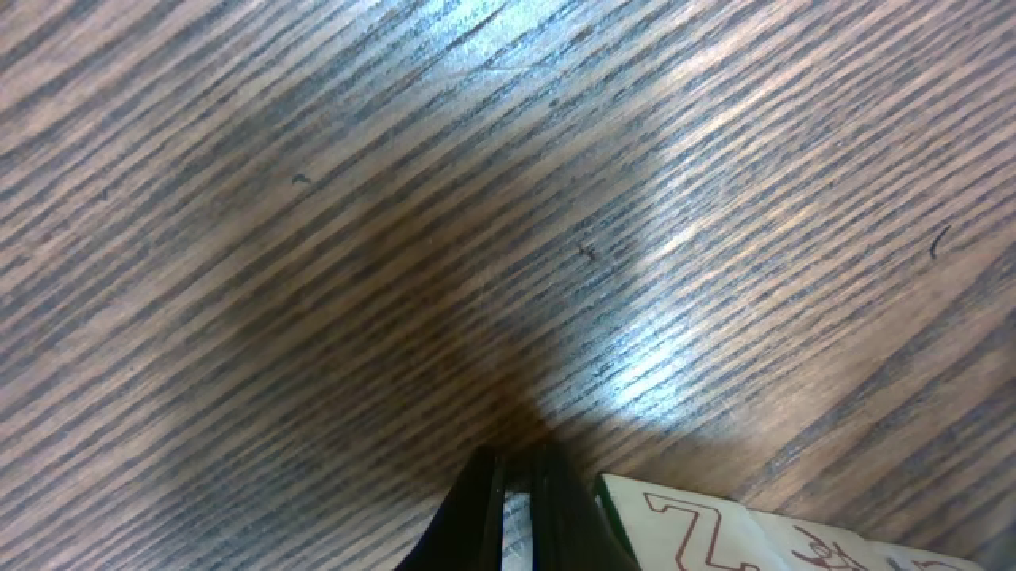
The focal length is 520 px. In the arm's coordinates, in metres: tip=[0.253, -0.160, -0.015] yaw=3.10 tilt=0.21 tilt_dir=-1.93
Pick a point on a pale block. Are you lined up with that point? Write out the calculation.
Pale block: pixel (689, 532)
Going straight down, the gripper lands at: (504, 465)
Gap right in the picture ≈ 0.031 m
Gap up in the picture ≈ -0.006 m
Picture right, in the arm's axes = (cos(yaw), sin(yaw)) = (cos(3.10), sin(3.10)) = (-0.999, 0.042)
Picture up, in the arm's axes = (-sin(yaw), cos(yaw)) = (-0.042, -0.999)
Move = gap right × picture right + gap up × picture up = 0.031 × (-0.999, 0.042) + (-0.006) × (-0.042, -0.999) = (-0.031, 0.007) m
Goal = tip + move = (0.253, -0.160) + (-0.031, 0.007) = (0.222, -0.153) m
Distance to move = √((-0.031)² + 0.007²) = 0.032 m
Lined up (within 0.02 m)? 0.032 ≥ 0.02, so no
